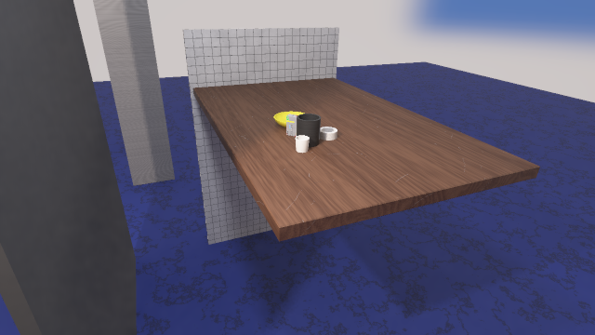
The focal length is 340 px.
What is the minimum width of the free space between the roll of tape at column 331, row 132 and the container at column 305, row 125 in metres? 0.015
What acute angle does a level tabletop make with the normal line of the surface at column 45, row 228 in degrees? 0
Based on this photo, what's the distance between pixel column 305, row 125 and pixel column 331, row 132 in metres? 0.091
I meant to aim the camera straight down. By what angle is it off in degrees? 64
